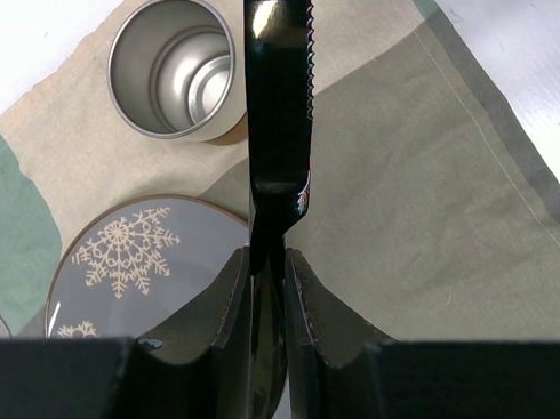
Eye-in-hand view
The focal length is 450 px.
I want to know how far the point at column 223, row 375 is from the camera. I need it in centimetres. No need to be exact.

7

distance from the point at column 430, row 257 to the point at column 345, row 247, in centimetres? No need to be exact.

5

I'm checking: the point at column 140, row 71 further than 50 cm from the camera?

no

Verify: the point at column 430, row 257 has smaller depth from the camera than the point at column 89, row 285.

yes

How far away from the viewer does the point at column 345, row 247 sit, in centimetres? No need to be exact.

29

camera to the point at column 298, row 243 distance pls
I need it in centimetres. No need to be exact.

30

